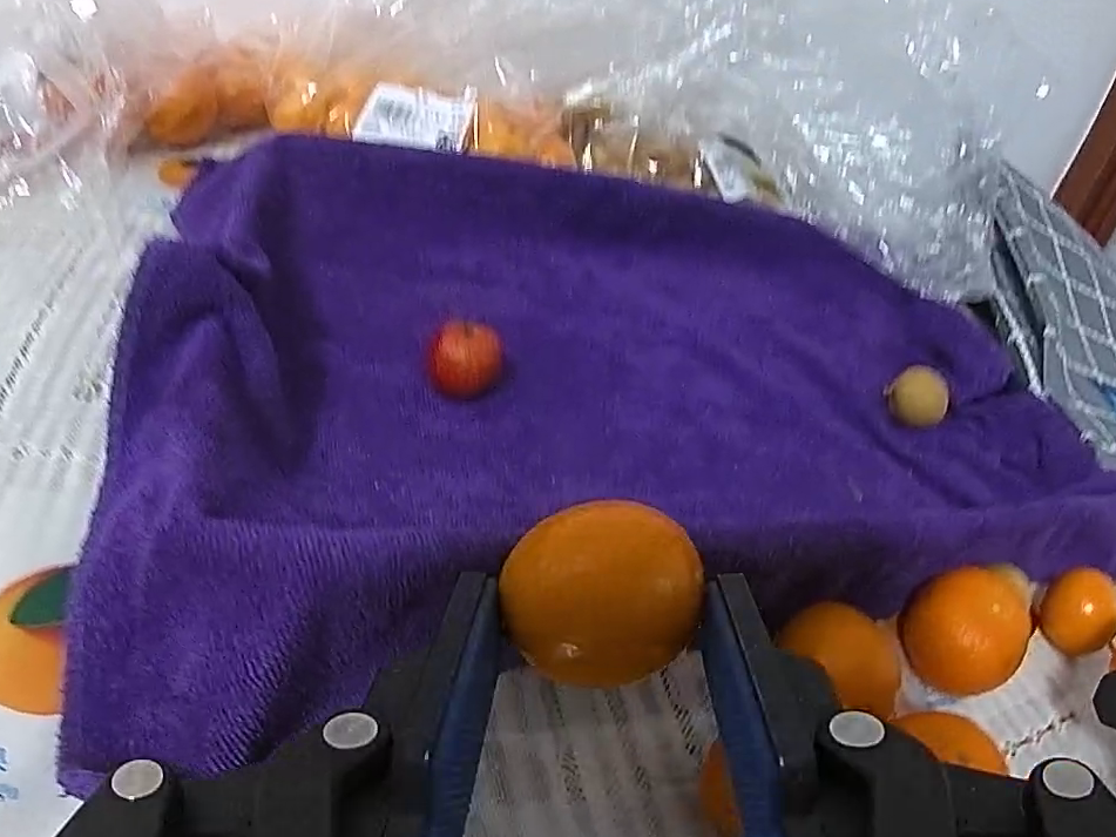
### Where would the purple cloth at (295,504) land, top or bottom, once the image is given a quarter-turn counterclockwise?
bottom

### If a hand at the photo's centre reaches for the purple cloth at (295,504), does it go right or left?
left

